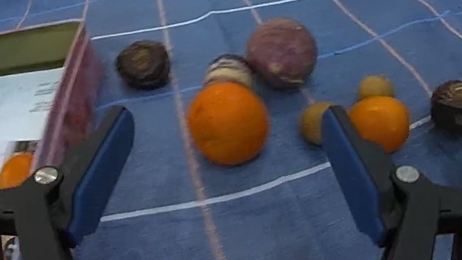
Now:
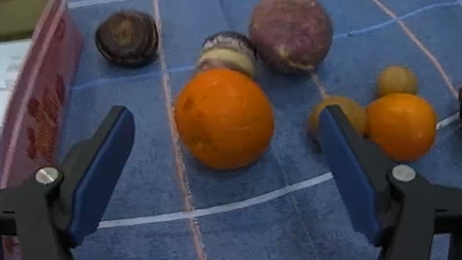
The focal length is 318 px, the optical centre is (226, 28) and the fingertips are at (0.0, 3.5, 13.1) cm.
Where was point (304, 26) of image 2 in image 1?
[291, 46]
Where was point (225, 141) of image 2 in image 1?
[230, 138]
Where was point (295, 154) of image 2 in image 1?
[289, 151]
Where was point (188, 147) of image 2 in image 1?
[199, 148]
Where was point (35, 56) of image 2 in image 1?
[67, 79]
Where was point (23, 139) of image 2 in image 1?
[60, 149]
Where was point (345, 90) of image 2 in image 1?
[331, 99]
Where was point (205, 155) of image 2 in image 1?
[213, 152]
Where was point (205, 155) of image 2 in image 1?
[213, 151]
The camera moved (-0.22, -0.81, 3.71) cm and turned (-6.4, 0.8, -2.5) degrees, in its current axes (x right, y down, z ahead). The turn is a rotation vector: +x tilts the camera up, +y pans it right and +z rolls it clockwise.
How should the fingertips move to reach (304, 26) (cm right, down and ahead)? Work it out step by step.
In image 1: (291, 46)
Lens distortion: small
Without the rotation = (291, 46) rotated by (6.4, -0.8, 2.5) degrees = (286, 13)
Disparity in x = 286 - 304 = -18 px
Pixels from centre = 286 - 226 = 60 px
Depth = (focal length · move right - pixels from centre · move ahead) / disparity = (318 · (-0.22) - 60 · 3.71) / (-18) = (-69.96 - 222.6) / (-18) = -292.56 / (-18) = 16.3 cm
Right of the camera = (x - centre x) · depth / focal length = (304 - 226) · 16.3 / 318 = 4.0 cm
Down from the camera = (y - centre y) · depth / focal length = (26 - 28) · 16.3 / 318 = -0.1 cm
Offset = (right, down, depth) - fingertips = (4.0, -0.1, 16.3) - (0.0, 3.5, 13.1) = (4.0, -3.6, 3.2) cm
Between the fingers? no
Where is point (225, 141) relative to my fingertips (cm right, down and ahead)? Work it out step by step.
In image 1: (230, 138)
Lens distortion: small
Without the rotation = (230, 138) rotated by (6.4, -0.8, 2.5) degrees = (222, 100)
Disparity in y = 100 - 141 = -41 px
Pixels from centre = 100 - 28 = 72 px
Depth = (focal length · move down - pixels from centre · move ahead) / disparity = (318 · (-0.81) - 72 · 3.71) / (-41) = (-257.58 - 267.12) / (-41) = -524.7 / (-41) = 12.8 cm
Right of the camera ≈ 0.0 cm
Down from the camera ≈ 4.8 cm
Offset = (right, down, depth) - fingertips = (0.0, 4.8, 12.8) - (0.0, 3.5, 13.1) = (0.0, 1.3, -0.3) cm
Between the fingers? maybe
